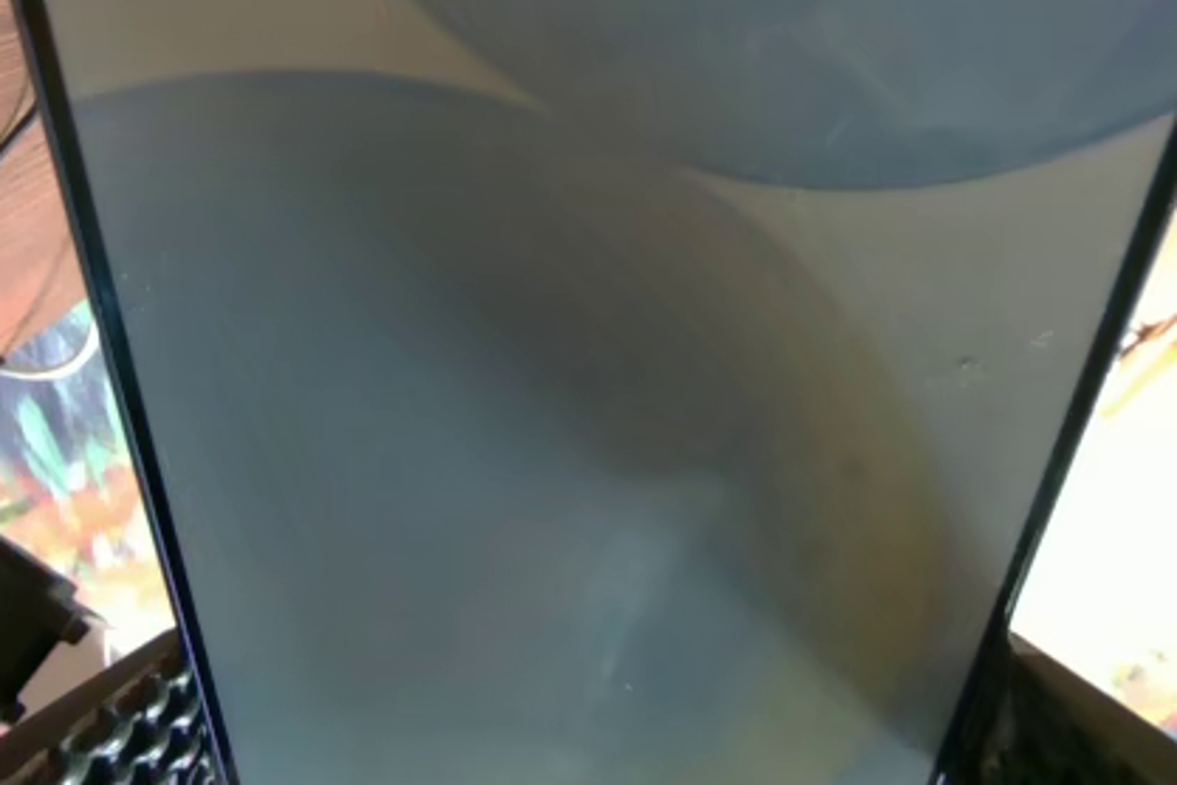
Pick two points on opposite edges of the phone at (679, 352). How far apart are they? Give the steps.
Actual size ≈ 7.4 cm
Endpoints: (111, 352), (1090, 352)
Size in the image = 1090 − 111 = 979 px
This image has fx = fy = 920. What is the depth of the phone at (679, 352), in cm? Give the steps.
Depth = focal length × actual size / size in the image = 920 × 7.4 / 979 = 7.0 cm
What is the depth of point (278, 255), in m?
0.067
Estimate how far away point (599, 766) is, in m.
0.091
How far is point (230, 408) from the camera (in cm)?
7.3
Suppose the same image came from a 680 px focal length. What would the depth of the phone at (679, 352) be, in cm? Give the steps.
Depth = focal length × actual size / size in the image = 680 × 7.4 / 979 = 5.1 cm
